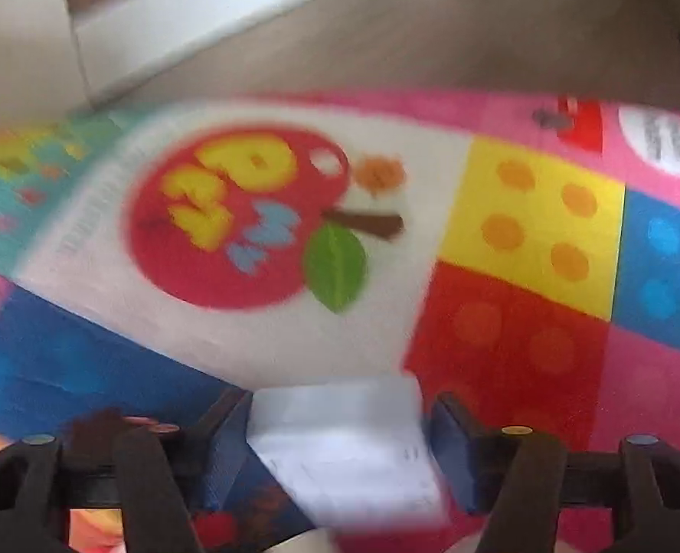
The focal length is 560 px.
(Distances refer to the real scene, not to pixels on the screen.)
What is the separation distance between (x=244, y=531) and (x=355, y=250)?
142 millimetres

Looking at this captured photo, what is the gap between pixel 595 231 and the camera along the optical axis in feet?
0.96

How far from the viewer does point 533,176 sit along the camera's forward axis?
0.31 m

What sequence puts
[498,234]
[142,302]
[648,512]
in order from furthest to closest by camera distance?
[498,234] > [142,302] > [648,512]

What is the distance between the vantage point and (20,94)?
3.129 ft

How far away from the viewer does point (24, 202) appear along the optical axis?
0.29 meters

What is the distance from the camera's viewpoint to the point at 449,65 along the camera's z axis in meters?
1.30

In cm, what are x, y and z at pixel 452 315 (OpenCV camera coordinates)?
(5.3, 1.9, 26.4)

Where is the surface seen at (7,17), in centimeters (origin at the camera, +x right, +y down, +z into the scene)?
(-60.0, -46.4, 82.6)

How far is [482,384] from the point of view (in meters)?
0.25

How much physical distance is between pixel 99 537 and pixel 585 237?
27.9 centimetres

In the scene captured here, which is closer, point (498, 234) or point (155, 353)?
point (155, 353)

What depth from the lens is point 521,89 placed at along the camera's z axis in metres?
1.27

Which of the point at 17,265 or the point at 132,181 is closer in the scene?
the point at 17,265

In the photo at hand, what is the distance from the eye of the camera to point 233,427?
0.390 feet

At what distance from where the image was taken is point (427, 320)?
263 mm

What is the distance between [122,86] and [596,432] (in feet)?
3.91

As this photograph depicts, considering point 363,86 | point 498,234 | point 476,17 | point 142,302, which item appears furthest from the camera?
point 476,17

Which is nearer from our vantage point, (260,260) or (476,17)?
(260,260)

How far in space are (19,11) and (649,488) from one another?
1115mm

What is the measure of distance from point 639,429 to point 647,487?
205 mm

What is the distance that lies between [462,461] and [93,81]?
1202 mm

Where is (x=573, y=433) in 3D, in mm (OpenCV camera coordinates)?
(106, 72, 238)
